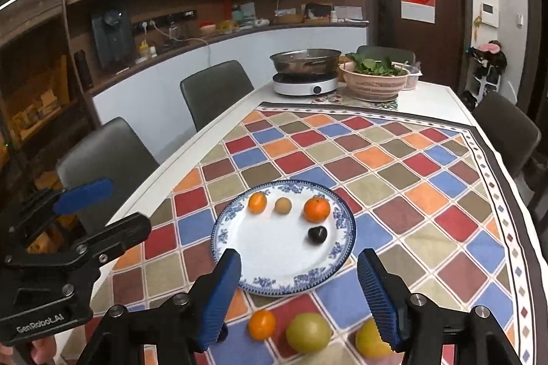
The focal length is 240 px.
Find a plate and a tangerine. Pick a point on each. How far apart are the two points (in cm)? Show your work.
Plate: at (281, 263), depth ≈ 31.4 cm
Tangerine: at (315, 208), depth ≈ 35.1 cm
Gap in the image plane ≈ 8.8 cm
Depth gap = 35.1 − 31.4 = 3.7 cm
Distance = √(gap in the image plane² + depth gap²) = √(8.8² + 3.7²) = 9.5 cm
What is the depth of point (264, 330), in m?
0.224
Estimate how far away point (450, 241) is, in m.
0.309
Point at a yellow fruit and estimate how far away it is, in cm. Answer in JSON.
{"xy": [368, 343], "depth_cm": 19.3}
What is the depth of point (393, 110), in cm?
67.6
